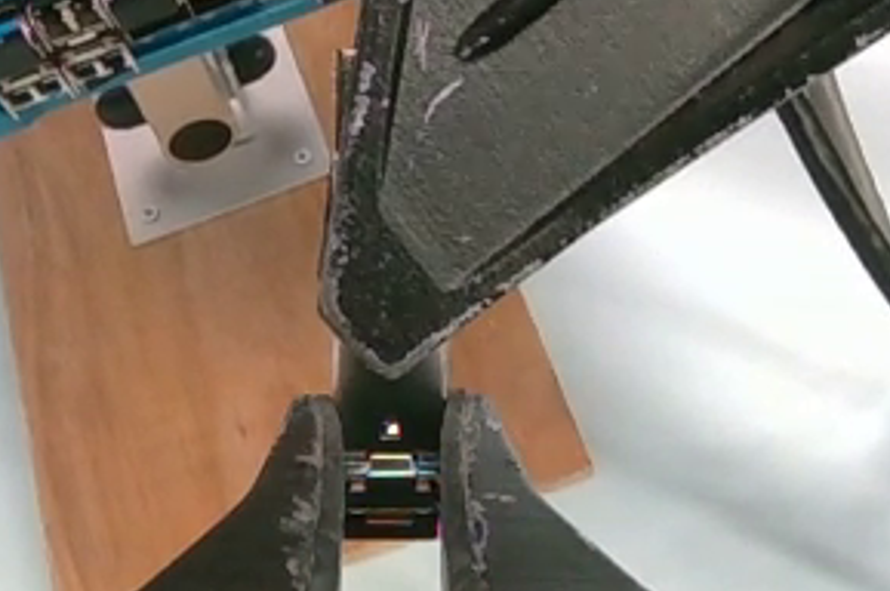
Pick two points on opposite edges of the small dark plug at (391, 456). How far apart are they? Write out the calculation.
Actual span ≈ 1.9 cm
Opposite edges: (391, 380), (391, 540)
Span in the image = 540 - 380 = 160 px
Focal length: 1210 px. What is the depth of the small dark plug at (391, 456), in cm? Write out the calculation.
Distance from the camera = focal length * actual span / span in the image = 1210 * 1.9 / 160 = 14.4 cm
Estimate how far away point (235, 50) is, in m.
0.529
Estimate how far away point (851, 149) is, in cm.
22.9
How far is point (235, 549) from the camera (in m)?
0.095
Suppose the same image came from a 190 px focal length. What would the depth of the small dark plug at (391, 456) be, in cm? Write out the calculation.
Distance from the camera = focal length * actual span / span in the image = 190 * 1.9 / 160 = 2.3 cm
